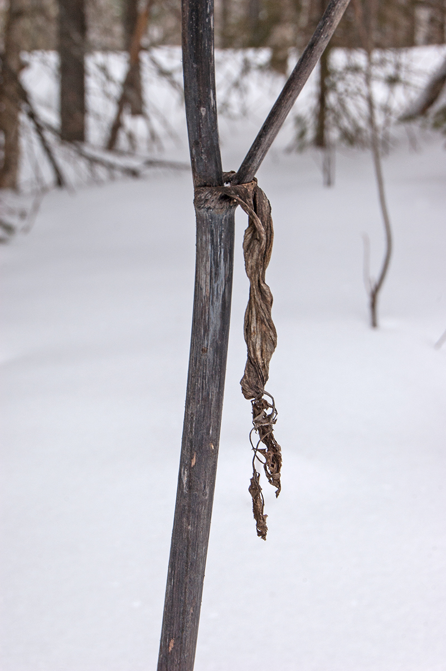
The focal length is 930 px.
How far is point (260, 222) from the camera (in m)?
0.615
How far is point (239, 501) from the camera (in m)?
0.984
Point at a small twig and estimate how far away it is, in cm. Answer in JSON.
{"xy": [367, 263], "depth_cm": 139.7}
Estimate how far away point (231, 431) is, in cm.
110.4
